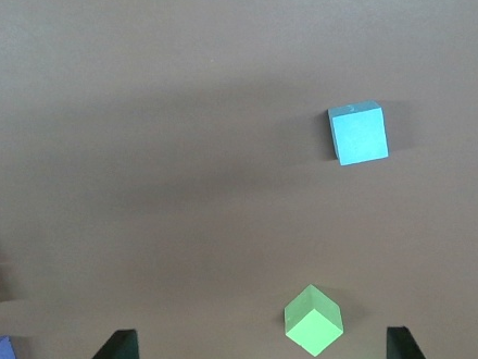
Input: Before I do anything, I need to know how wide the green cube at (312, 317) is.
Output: 83 mm
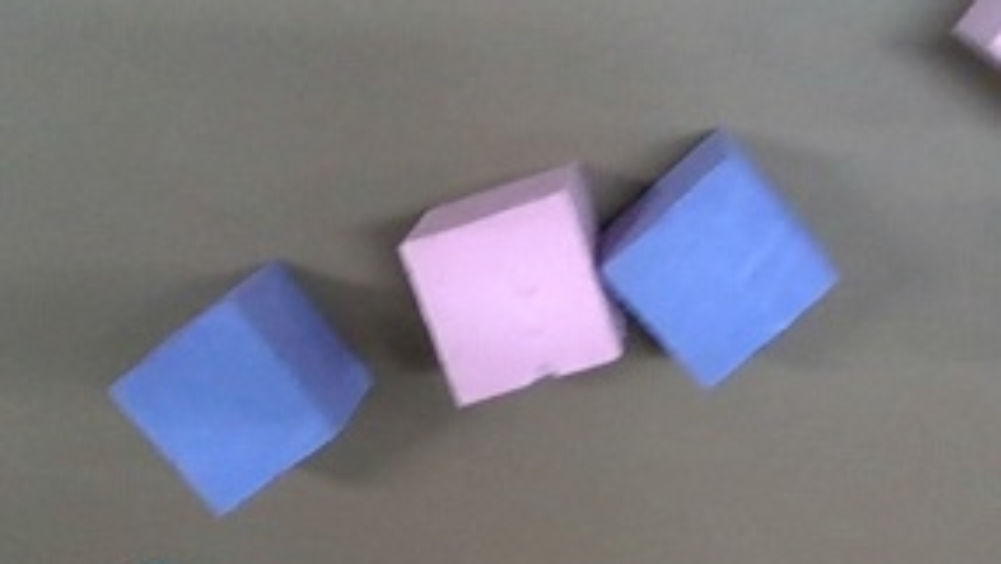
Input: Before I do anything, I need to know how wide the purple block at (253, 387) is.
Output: 77 mm
